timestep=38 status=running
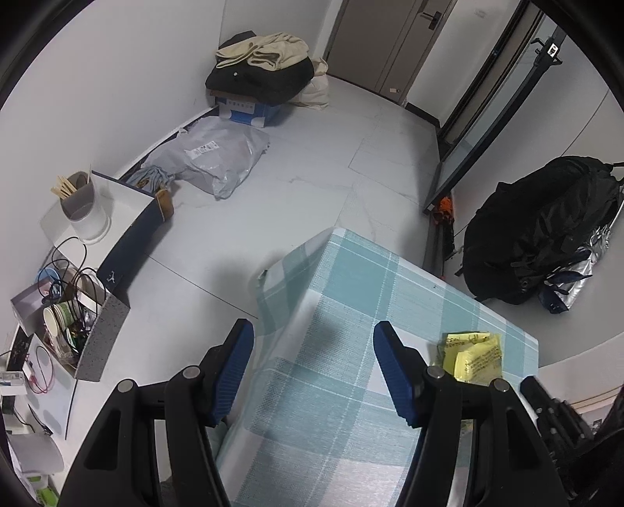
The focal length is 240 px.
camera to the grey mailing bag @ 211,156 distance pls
67.1 cm

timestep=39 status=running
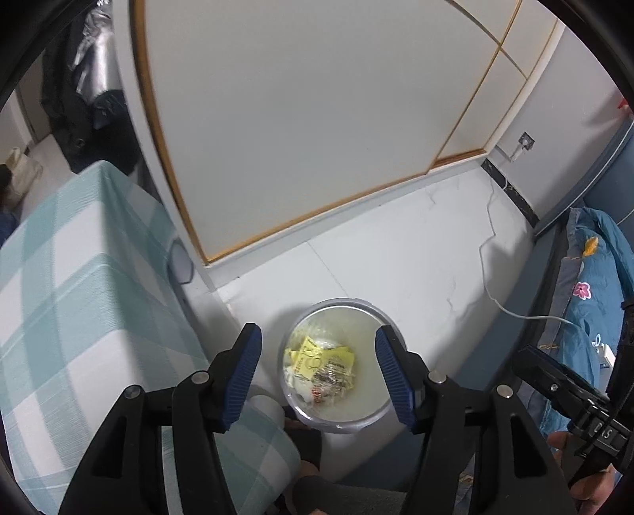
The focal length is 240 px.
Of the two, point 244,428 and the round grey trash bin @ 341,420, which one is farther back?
the round grey trash bin @ 341,420

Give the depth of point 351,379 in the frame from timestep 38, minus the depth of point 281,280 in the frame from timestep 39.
-41.7 cm

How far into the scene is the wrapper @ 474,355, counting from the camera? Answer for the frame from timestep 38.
19.2 cm

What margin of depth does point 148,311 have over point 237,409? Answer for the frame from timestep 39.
12.0 cm

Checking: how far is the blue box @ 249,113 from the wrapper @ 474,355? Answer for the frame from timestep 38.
120.8 cm

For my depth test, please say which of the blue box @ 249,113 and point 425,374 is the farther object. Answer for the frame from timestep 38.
the blue box @ 249,113

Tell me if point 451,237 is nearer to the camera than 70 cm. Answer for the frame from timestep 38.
no

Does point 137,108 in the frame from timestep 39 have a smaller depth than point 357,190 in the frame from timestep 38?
yes

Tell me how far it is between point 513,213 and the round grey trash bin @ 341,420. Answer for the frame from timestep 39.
138.3 cm

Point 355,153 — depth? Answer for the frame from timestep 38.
109.7 cm

